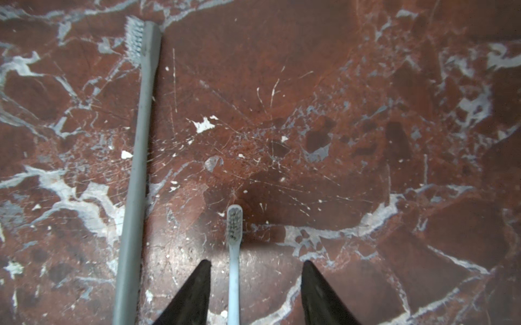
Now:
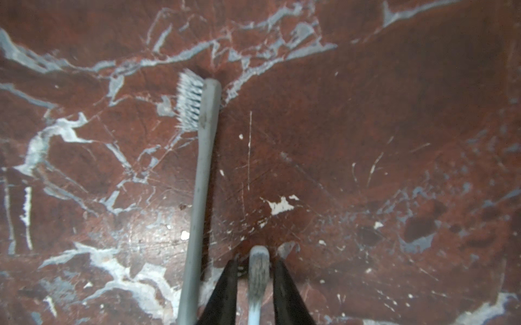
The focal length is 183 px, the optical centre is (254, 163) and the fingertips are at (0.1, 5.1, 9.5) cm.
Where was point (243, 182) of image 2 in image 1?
[171, 106]
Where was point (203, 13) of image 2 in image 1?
out of view
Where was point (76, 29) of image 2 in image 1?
out of view
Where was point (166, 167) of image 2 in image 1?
[107, 95]
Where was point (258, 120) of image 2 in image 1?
[179, 55]
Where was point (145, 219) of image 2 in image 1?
[89, 141]
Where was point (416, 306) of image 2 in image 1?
[327, 210]
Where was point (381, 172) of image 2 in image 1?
[280, 95]
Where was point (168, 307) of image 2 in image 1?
[111, 224]
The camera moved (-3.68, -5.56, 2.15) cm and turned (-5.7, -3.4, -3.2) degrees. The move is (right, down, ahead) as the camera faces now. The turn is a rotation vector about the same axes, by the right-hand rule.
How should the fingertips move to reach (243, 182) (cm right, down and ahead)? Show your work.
In image 1: (171, 106)
Lens distortion: small
With the camera's turn undone = (171, 106) rotated by (5.7, 3.4, 3.2) degrees = (185, 83)
Shift in y = 83 - 182 = -99 px
Pixels from centre = 83 - 163 = -80 px
Depth = (focal length * move down - pixels from centre * move ahead) / shift = (183 * (-5.56) - (-80) * 2.15) / (-99) = (-1017.48 - (-172)) / (-99) = -845.48 / (-99) = 8.5 cm
Right of the camera = (x - centre x) * depth / focal length = (243 - 254) * 8.5 / 183 = -0.5 cm
Down from the camera = (y - centre y) * depth / focal length = (182 - 163) * 8.5 / 183 = 0.9 cm
Offset = (right, down, depth) - fingertips = (-0.5, 0.9, 8.5) - (0.1, 5.1, 9.5) = (-0.6, -4.2, -1.0) cm
Between the fingers? no
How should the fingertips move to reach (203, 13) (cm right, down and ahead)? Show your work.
In image 1: out of view, so can't triangulate
Depth: about 7.7 cm
Right of the camera: about -2.1 cm
Down from the camera: about -5.9 cm
Offset = (right, down, depth) - fingertips = (-2.1, -5.9, 7.7) - (0.1, 5.1, 9.5) = (-2.2, -11.0, -1.8) cm
Between the fingers? no
